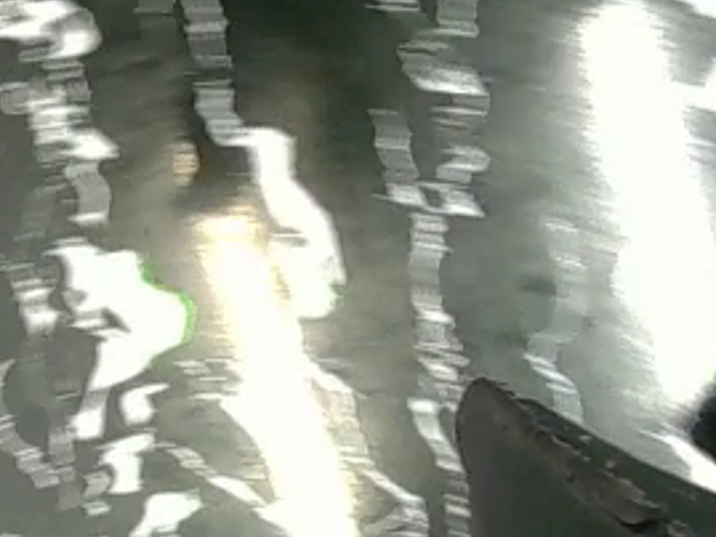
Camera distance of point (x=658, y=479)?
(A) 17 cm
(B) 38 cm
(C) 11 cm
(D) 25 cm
C
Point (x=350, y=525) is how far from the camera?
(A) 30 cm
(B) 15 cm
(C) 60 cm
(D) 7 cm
A
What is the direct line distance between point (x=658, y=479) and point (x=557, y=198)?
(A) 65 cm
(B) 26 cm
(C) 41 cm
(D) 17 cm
D
